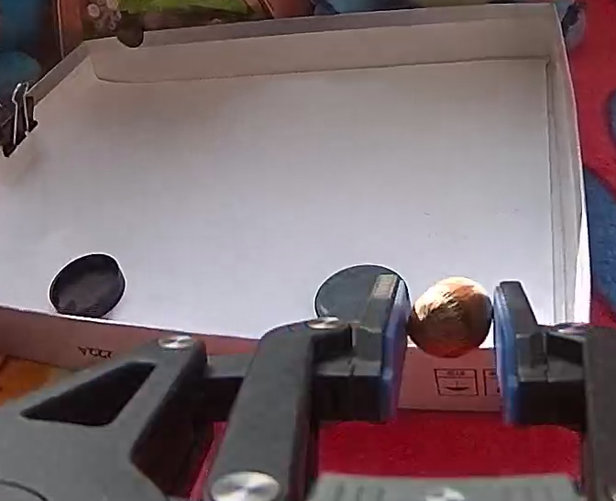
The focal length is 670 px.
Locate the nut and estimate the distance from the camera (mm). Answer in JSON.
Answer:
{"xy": [449, 314], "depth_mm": 131}

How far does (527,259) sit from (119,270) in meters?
0.161

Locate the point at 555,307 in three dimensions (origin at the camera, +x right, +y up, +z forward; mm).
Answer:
(83, -21, 223)

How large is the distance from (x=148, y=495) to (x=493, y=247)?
21.0 cm

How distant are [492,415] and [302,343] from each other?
126mm

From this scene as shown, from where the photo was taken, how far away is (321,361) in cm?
10.0

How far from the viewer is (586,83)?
31.9 cm

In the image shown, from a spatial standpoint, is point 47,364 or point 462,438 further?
point 47,364

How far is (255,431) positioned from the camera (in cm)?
7.5

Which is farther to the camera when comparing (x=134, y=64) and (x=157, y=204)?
(x=134, y=64)

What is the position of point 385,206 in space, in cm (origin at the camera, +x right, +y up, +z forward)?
(3.2, 1.8, 28.3)

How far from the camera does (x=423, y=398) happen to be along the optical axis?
20.1 centimetres

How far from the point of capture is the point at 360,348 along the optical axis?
0.338 ft

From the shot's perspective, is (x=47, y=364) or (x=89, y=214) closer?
(x=47, y=364)

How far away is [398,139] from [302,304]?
105 millimetres

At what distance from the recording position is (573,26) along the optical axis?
0.332 meters

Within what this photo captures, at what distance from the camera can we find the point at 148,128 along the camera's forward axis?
371 mm

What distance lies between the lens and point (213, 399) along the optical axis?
93 millimetres
